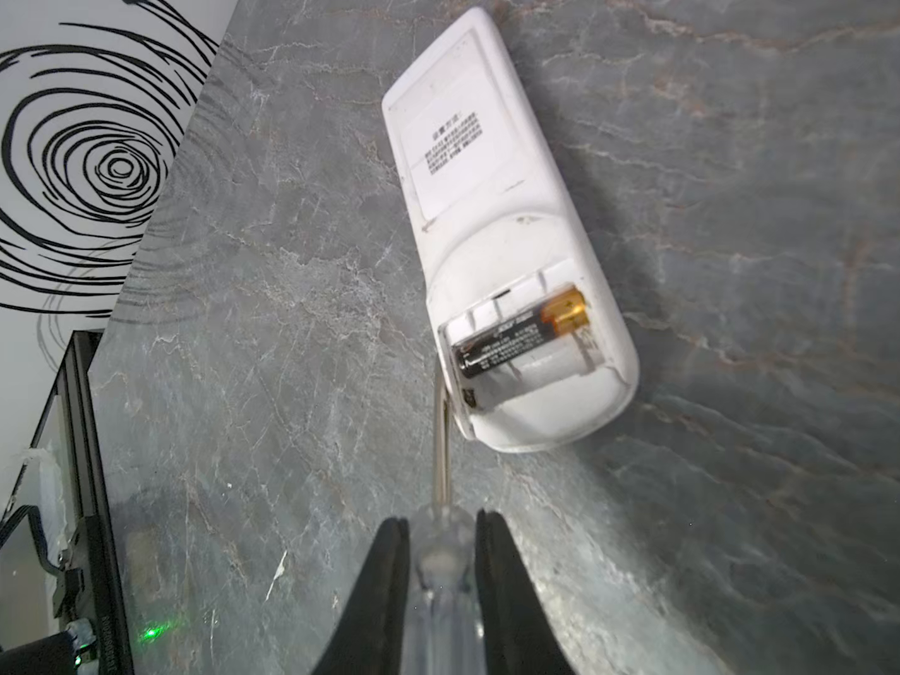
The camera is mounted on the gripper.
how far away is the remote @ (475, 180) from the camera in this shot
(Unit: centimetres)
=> I'd estimate 14.3 centimetres.
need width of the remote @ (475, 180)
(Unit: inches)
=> I'd put it at 2.1 inches.
